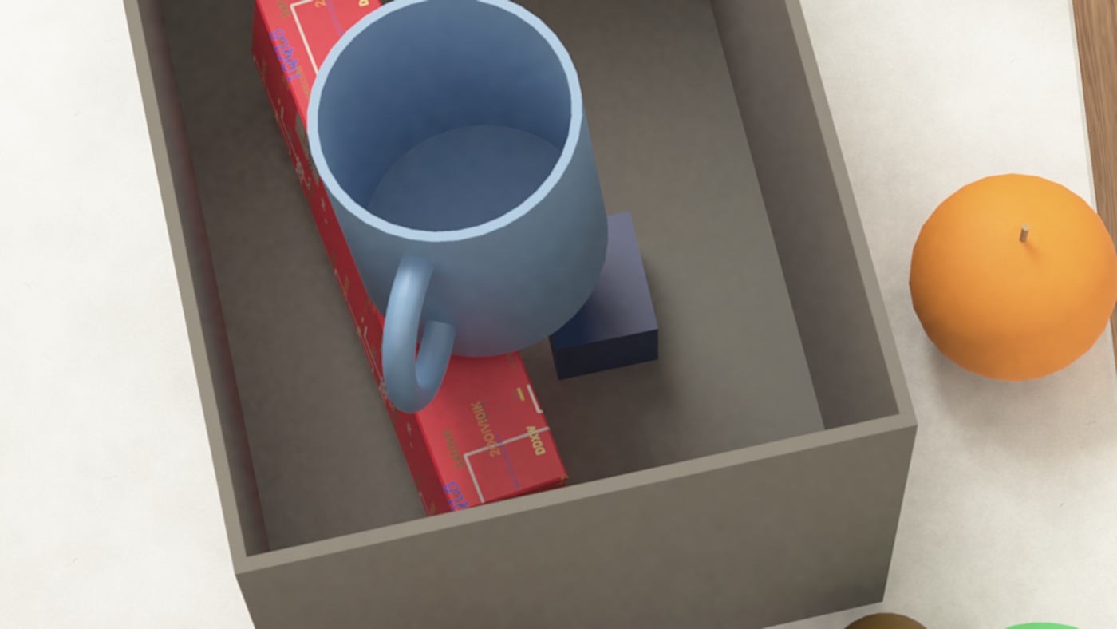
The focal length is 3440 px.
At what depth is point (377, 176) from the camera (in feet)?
3.679

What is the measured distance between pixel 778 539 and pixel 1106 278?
0.158 meters

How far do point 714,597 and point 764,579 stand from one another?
18 millimetres

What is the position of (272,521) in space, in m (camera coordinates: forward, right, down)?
(1.159, -0.096, 0.070)

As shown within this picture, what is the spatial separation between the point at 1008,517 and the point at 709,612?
11.4cm

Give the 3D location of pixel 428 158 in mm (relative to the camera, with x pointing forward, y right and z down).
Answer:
(1127, -42, -51)

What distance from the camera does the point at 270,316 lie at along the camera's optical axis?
46.75 inches

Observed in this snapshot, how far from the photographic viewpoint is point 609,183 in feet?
3.946

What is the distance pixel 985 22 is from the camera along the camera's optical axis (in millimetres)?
1226

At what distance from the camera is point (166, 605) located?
45.36 inches

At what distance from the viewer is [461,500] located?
1.097 m

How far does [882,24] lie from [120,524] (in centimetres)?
32.2

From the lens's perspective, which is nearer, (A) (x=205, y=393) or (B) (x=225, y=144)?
(A) (x=205, y=393)

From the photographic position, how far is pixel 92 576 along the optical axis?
3.795ft

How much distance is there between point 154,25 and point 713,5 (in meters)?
0.207

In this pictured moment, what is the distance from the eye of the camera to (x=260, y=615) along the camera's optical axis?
1.016 meters

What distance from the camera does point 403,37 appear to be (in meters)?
1.061

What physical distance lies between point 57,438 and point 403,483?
4.74 inches

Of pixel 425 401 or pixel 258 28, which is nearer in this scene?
pixel 425 401

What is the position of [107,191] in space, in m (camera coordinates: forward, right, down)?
(1.210, -0.159, -0.043)
